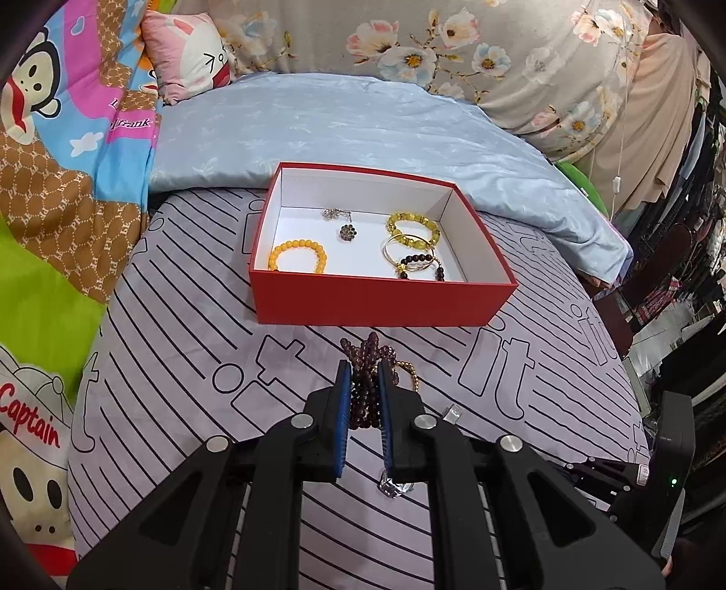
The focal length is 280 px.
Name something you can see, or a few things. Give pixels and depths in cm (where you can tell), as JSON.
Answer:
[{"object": "dark bead bracelet", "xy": [365, 363]}, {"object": "red box", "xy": [386, 300], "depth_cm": 22.0}]

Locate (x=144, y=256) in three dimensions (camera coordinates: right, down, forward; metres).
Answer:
(-0.250, -0.044, 0.245)

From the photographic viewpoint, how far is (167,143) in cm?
34.8

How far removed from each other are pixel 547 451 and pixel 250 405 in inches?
10.71

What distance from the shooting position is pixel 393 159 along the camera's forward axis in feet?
1.379

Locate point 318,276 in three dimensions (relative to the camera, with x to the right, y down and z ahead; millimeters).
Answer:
(-31, -13, 191)

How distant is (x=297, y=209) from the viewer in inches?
13.47

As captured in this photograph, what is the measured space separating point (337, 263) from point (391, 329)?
0.304 feet

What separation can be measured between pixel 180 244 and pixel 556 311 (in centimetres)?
48.4

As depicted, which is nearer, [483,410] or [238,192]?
[483,410]

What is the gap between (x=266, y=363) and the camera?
21.0 cm

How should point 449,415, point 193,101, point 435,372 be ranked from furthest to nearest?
point 193,101
point 435,372
point 449,415

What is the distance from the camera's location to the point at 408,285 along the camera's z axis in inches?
8.18

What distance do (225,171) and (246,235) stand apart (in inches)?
4.47

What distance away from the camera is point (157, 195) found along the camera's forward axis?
1.016 ft

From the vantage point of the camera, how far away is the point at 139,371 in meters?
0.172

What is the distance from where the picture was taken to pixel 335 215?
0.347 m

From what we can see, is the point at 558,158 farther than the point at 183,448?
Yes
